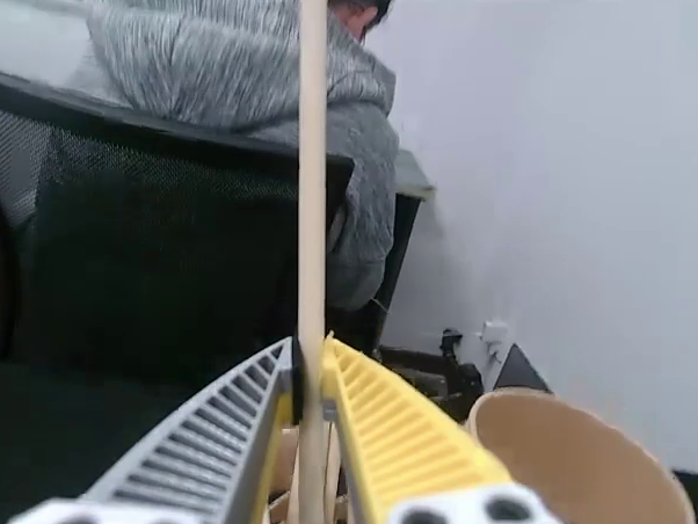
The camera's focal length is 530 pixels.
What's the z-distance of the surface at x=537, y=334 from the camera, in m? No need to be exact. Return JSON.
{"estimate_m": 1.29}
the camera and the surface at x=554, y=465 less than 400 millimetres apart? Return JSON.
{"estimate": true}
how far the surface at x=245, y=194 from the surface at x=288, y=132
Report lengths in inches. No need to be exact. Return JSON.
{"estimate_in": 3}
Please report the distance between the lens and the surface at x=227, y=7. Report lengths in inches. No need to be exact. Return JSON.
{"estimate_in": 22}
